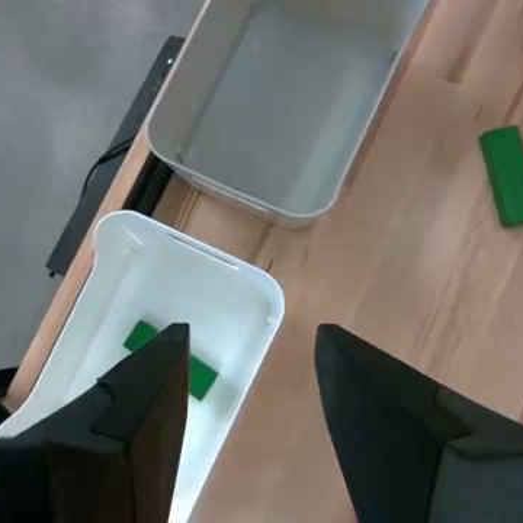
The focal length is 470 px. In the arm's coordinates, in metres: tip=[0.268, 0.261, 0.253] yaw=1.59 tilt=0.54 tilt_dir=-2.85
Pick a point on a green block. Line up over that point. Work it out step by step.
Green block: pixel (204, 379)
Spot straight below the gripper: (286, 346)
Gap right in the picture ≈ -0.061 m
Gap up in the picture ≈ -0.024 m
Picture right, in the arm's axes = (cos(yaw), sin(yaw)) = (cos(1.59), sin(1.59)) = (-0.019, 1.000)
Picture up, in the arm's axes = (-sin(yaw), cos(yaw)) = (-1.000, -0.019)
Move = gap right * picture right + gap up * picture up = -0.061 * (-0.019, 1.000) + (-0.024) * (-1.000, -0.019) = (0.025, -0.061) m
New position = tip + move = (0.268, 0.261) + (0.025, -0.061) = (0.293, 0.200) m
Length of the move = sqrt(0.025^2 + (-0.061)^2) = 0.066 m
Lined up before the move (within 0.02 m)? 0.066 >= 0.02, so no
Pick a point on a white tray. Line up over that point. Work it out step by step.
White tray: pixel (223, 297)
Spot straight below the gripper: (286, 346)
Gap right in the picture ≈ -0.048 m
Gap up in the picture ≈ 0.039 m
Picture right, in the arm's axes = (cos(yaw), sin(yaw)) = (cos(1.59), sin(1.59)) = (-0.019, 1.000)
Picture up, in the arm's axes = (-sin(yaw), cos(yaw)) = (-1.000, -0.019)
Move = gap right * picture right + gap up * picture up = -0.048 * (-0.019, 1.000) + 0.039 * (-1.000, -0.019) = (-0.038, -0.049) m
New position = tip + move = (0.268, 0.261) + (-0.038, -0.049) = (0.230, 0.212) m
Length of the move = sqrt((-0.038)^2 + (-0.049)^2) = 0.062 m
Lined up before the move (within 0.02 m)? 0.062 >= 0.02, so no
